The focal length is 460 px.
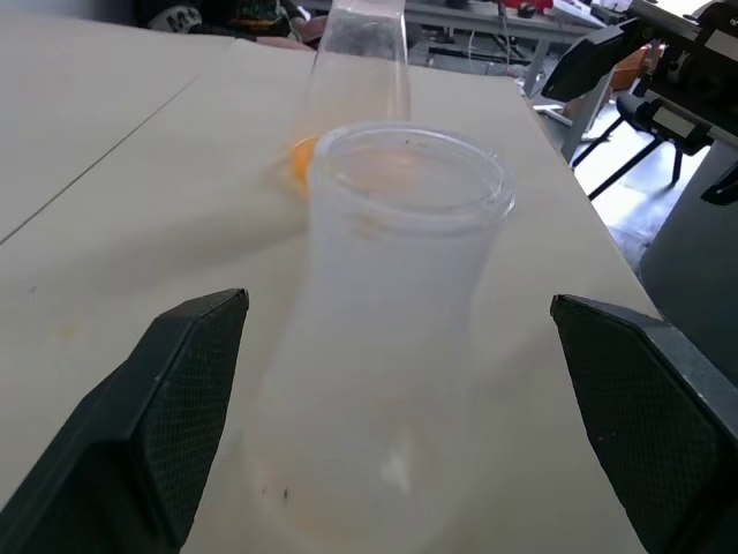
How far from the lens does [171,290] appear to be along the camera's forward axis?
23.5 cm

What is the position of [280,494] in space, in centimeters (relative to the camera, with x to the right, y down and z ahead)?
(-3.0, 7.4, 15.3)

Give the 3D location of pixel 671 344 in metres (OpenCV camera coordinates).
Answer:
(0.047, 0.010, 0.069)

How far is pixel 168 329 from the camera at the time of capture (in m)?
0.072

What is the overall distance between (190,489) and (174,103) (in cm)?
43.8

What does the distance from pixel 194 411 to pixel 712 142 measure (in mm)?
282

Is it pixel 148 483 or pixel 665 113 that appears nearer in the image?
pixel 148 483

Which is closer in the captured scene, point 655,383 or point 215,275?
point 655,383

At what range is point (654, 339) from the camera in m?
0.070

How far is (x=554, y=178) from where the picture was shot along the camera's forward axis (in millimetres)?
397

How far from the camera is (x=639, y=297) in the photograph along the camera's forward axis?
0.279 meters

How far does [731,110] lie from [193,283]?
28.7 cm

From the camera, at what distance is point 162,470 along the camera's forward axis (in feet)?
0.199

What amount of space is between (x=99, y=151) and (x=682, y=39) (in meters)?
0.374

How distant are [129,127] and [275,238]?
0.204 m

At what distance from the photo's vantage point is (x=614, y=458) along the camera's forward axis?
0.077m

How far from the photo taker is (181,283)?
23.9cm

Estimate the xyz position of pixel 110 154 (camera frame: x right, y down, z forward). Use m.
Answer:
(-0.193, -0.093, 0.337)

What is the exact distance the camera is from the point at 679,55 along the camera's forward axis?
229 mm

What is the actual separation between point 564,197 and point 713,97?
0.145m
